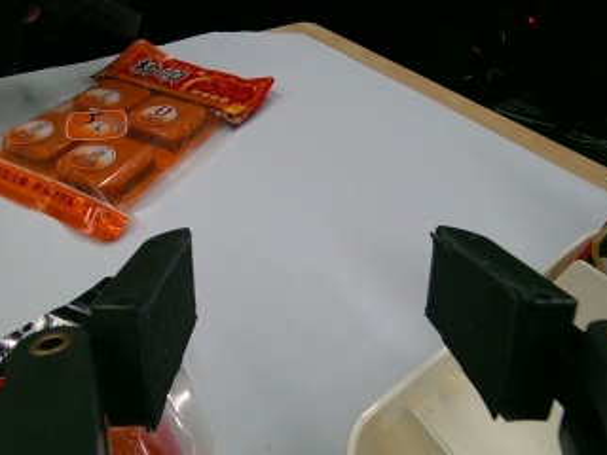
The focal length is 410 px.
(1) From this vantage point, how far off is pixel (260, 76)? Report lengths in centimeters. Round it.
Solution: 48
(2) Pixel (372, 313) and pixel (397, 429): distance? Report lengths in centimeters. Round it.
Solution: 10
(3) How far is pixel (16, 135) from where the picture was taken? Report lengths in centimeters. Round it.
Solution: 32
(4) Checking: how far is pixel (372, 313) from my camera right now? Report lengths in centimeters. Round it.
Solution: 26
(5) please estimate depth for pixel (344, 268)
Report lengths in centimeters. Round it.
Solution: 28
